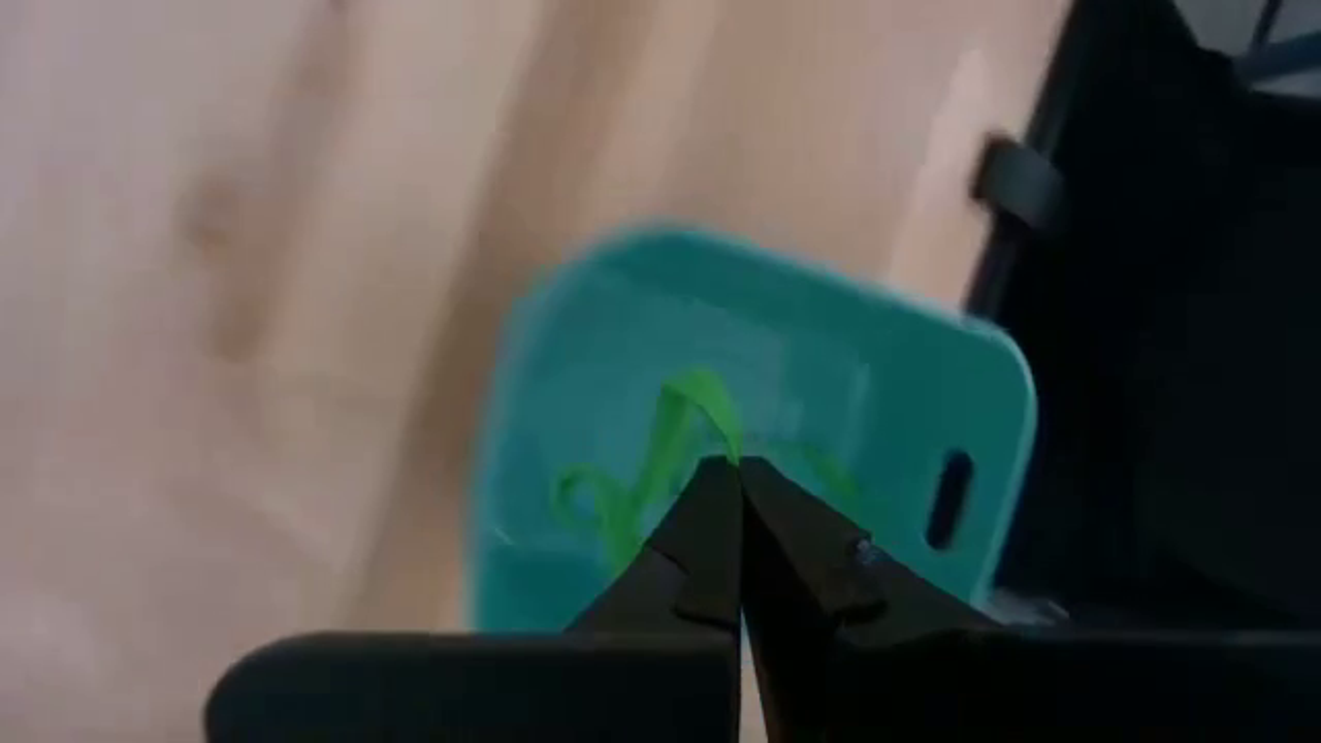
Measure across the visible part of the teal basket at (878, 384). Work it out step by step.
Real span ≈ 15.7 cm
Opposite edges: (484, 436), (1034, 402)
Span in pixels = √((1034 - 484)² + (436 - 402)²) = 551 px
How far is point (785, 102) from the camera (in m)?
0.208
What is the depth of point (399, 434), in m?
0.175
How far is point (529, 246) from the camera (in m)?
0.181
